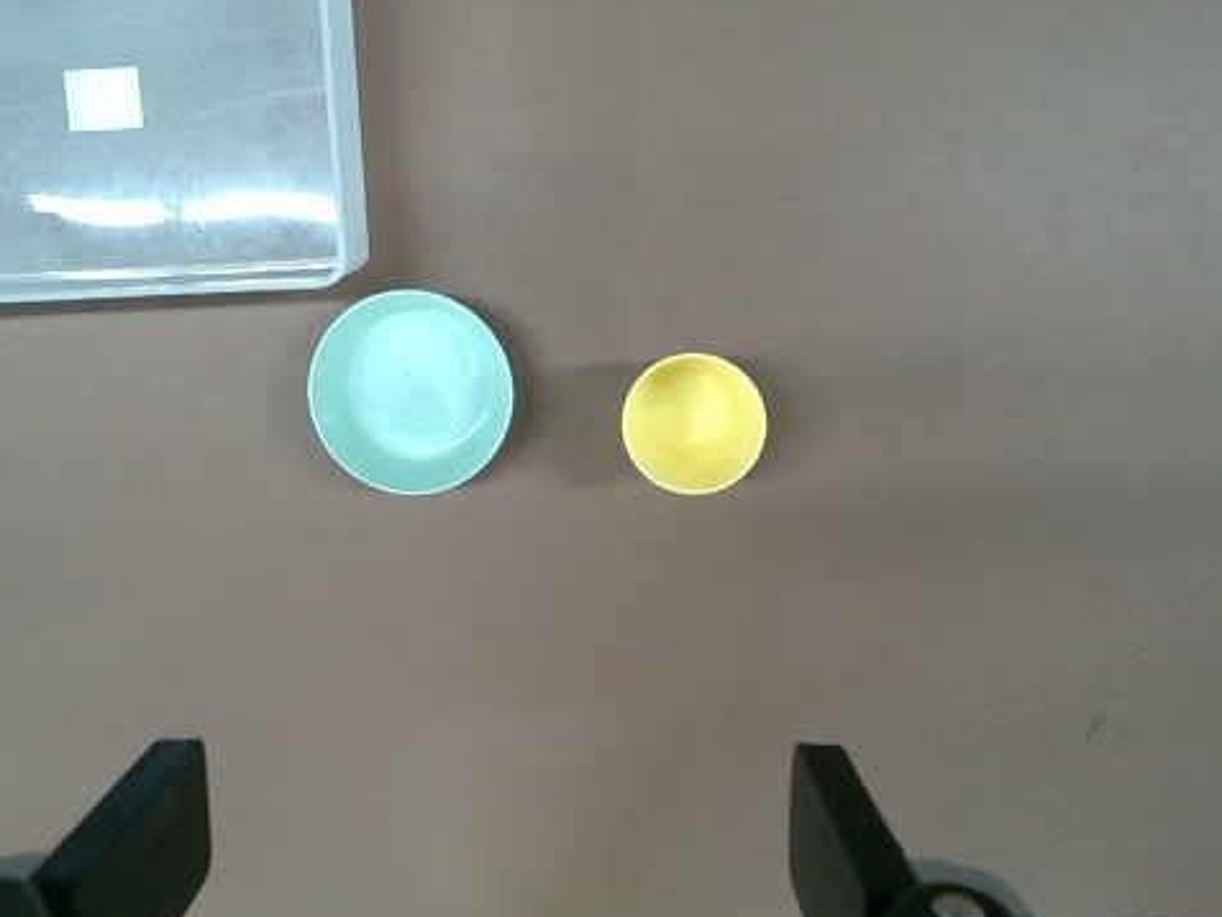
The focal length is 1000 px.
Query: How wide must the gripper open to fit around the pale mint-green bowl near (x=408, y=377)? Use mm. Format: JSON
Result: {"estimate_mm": 120}
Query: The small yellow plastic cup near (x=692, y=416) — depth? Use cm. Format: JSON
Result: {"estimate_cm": 59.6}
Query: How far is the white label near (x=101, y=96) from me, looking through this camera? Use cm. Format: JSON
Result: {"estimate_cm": 59.4}
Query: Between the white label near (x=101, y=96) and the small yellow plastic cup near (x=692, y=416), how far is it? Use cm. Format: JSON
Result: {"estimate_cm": 40.5}
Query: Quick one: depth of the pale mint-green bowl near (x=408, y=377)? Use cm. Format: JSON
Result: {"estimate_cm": 61.5}
